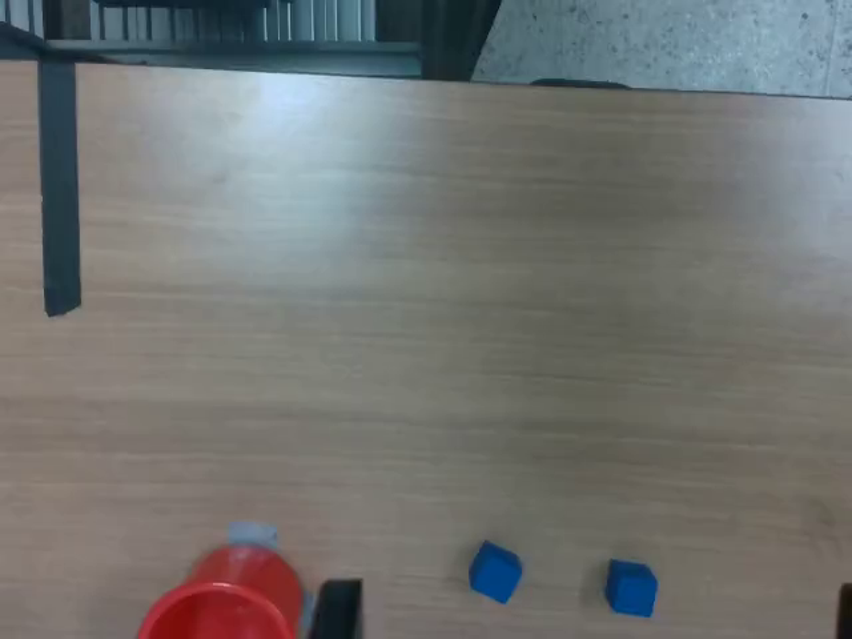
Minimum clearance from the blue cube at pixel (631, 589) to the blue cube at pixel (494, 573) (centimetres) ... 6.1 centimeters
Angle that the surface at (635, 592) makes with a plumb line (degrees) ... 90°
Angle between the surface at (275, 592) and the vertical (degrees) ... 7°
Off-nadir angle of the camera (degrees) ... 8°
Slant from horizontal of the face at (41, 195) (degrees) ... 0°
